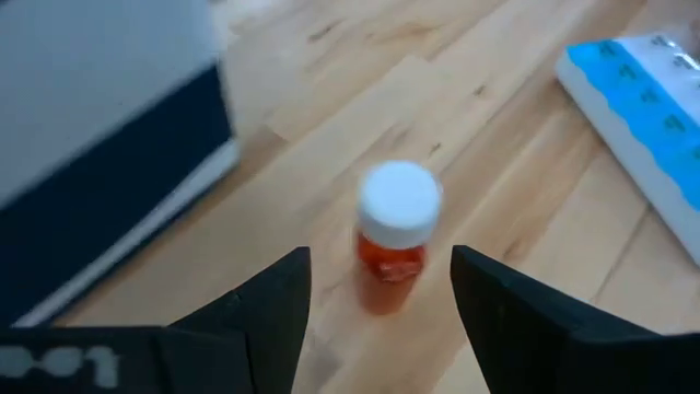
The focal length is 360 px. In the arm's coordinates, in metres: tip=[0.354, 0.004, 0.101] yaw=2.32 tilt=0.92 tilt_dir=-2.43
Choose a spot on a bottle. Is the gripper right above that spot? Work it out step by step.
Bottle: at (396, 232)
Spot straight below the gripper: (360, 337)
Offset right in the picture ~ 0.006 m
Offset up in the picture ~ 0.015 m
Picture right, in the arm's axes = (cos(yaw), sin(yaw)) = (cos(2.32), sin(2.32)) = (-0.681, 0.732)
Picture up, in the arm's axes = (-sin(yaw), cos(yaw)) = (-0.732, -0.681)
Move = offset right * picture right + offset up * picture up = 0.006 * (-0.681, 0.732) + 0.015 * (-0.732, -0.681) = (-0.015, -0.006) m
Goal = tip + move = (0.354, 0.004) + (-0.015, -0.006) = (0.339, -0.002) m
Length of the move = sqrt((-0.015)**2 + (-0.006)**2) = 0.016 m
Lined up (within 0.02 m)? 0.016 < 0.02, so yes
